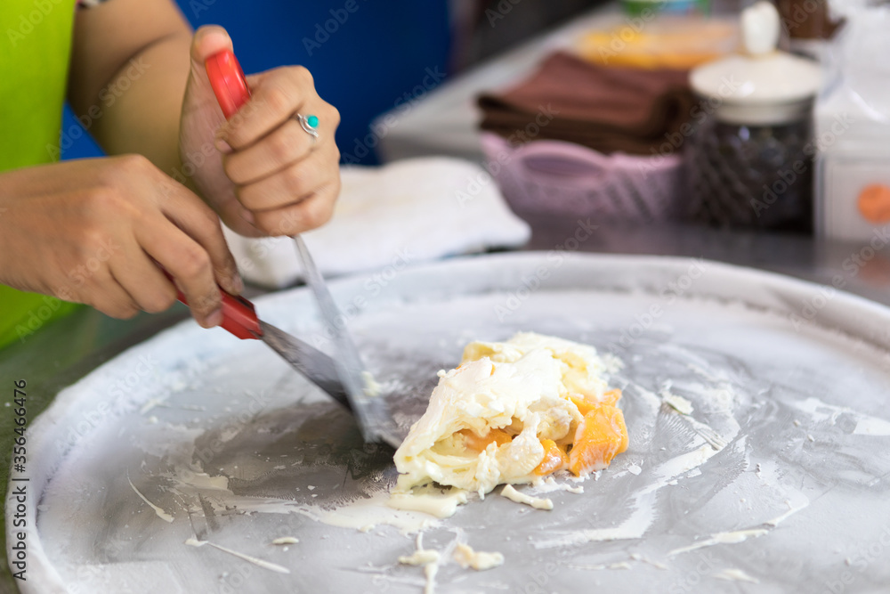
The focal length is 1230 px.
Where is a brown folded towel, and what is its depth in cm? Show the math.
Pixel: (593, 106)
Opposite edges: (481, 106), (694, 104)
Apparent size = √((694 - 481)² + (106 - 104)²) = 213 px
Real size ≈ 16.8 cm
Depth = focal length × real size / apparent size = 1230 × 16.8 / 213 = 97.0 cm
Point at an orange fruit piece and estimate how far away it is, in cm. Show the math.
Pixel: (598, 440)
Opposite edges: (576, 475), (618, 408)
Apparent size = √((618 - 576)² + (475 - 408)²) = 79 px
Real size ≈ 4.1 cm
Depth = focal length × real size / apparent size = 1230 × 4.1 / 79 = 63.8 cm
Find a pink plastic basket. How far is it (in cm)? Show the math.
Pixel: (585, 180)
Opposite edges: (489, 167), (679, 194)
Apparent size = √((679 - 489)² + (194 - 167)²) = 192 px
Real size ≈ 14.4 cm
Depth = focal length × real size / apparent size = 1230 × 14.4 / 192 = 92.2 cm
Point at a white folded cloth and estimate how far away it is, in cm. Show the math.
Pixel: (392, 223)
Opposite edges: (237, 258), (501, 197)
Apparent size = √((501 - 237)² + (258 - 197)²) = 271 px
Real size ≈ 19.2 cm
Depth = focal length × real size / apparent size = 1230 × 19.2 / 271 = 87.1 cm
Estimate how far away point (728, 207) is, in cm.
86.3
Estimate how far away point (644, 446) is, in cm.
64.7
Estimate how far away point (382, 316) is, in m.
0.804
